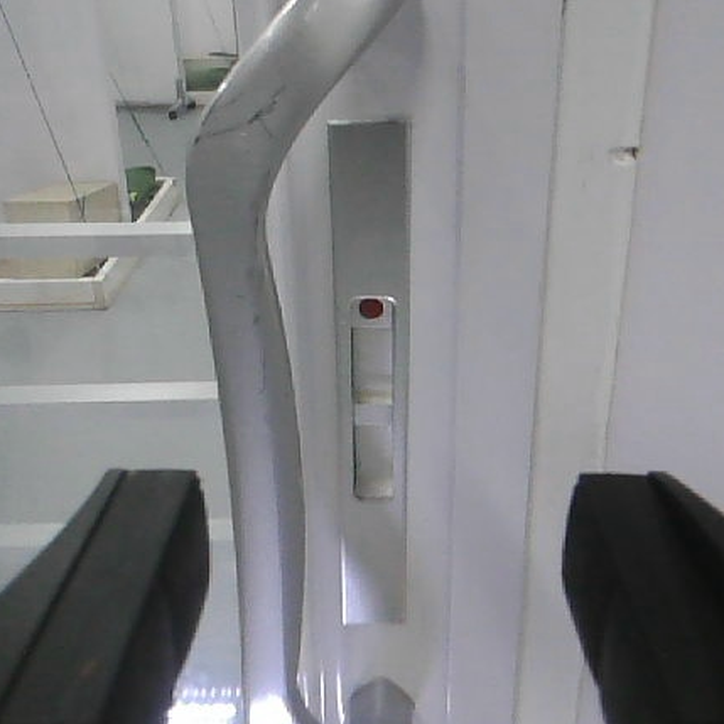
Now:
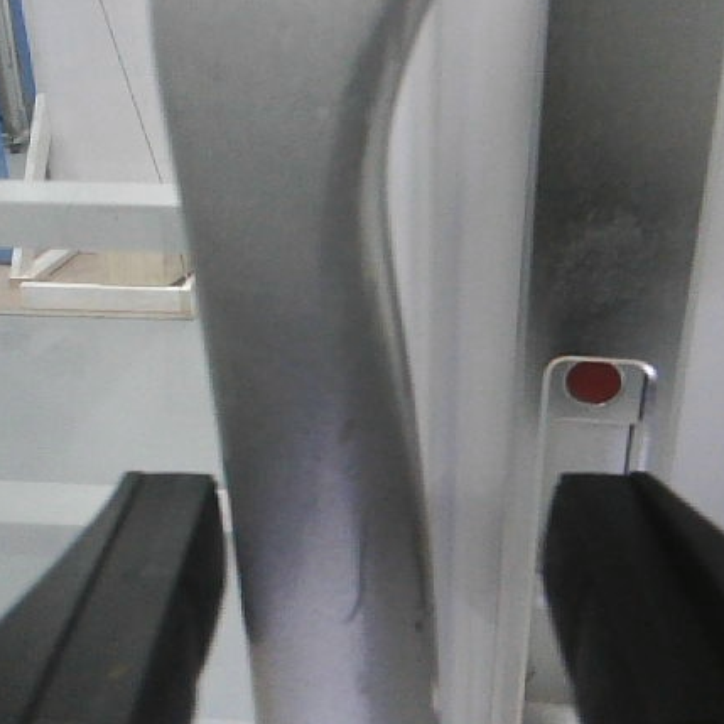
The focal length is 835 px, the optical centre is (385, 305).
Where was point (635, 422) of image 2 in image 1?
[391, 327]
